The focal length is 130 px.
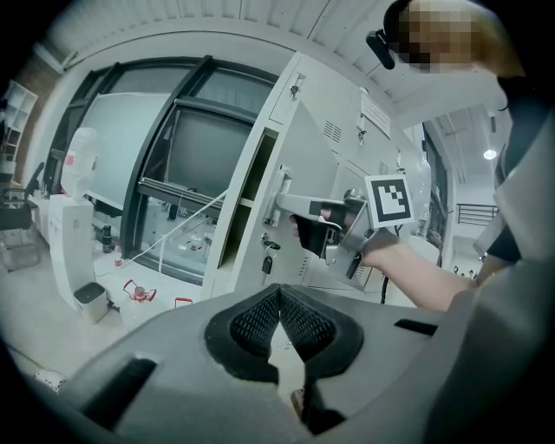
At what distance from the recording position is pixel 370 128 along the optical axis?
42.8cm

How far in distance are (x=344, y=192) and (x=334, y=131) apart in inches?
8.53

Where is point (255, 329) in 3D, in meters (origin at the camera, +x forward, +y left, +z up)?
(0.069, 0.015, -0.070)

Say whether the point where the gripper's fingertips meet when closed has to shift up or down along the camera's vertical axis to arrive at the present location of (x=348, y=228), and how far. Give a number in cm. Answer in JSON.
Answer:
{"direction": "up", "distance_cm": 4.2}

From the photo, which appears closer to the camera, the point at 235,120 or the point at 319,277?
the point at 319,277

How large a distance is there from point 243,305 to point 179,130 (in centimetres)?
153.4

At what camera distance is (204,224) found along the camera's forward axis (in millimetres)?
1331

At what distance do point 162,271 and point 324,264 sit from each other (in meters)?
1.27

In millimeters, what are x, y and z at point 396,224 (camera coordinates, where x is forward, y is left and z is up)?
(124, -140, -5)

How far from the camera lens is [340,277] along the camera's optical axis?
16.3 cm

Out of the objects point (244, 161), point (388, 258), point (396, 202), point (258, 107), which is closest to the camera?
point (396, 202)

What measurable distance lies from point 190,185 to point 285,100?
3.588 ft

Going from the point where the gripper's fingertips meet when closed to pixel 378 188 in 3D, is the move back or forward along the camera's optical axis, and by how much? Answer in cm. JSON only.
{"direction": "forward", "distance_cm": 2.3}

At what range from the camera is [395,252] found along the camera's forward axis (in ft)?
0.47

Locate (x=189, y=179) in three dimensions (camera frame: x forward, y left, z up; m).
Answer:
(1.036, 0.808, 0.372)

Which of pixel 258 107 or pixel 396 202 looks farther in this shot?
pixel 258 107

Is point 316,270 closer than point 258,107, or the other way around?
point 316,270

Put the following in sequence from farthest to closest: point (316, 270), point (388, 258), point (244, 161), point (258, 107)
point (258, 107)
point (316, 270)
point (244, 161)
point (388, 258)

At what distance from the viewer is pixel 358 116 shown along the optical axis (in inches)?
16.04

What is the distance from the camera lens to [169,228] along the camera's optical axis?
3.528 feet

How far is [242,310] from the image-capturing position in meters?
0.07

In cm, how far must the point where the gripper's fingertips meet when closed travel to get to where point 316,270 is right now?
33.7

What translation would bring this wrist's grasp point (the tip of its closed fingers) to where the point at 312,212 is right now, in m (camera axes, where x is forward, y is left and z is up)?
(0.063, -0.038, 0.063)

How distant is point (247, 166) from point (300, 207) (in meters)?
0.22

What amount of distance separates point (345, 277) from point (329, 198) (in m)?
0.28

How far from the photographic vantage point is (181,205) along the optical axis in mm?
852

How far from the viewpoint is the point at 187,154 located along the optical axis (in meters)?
0.99
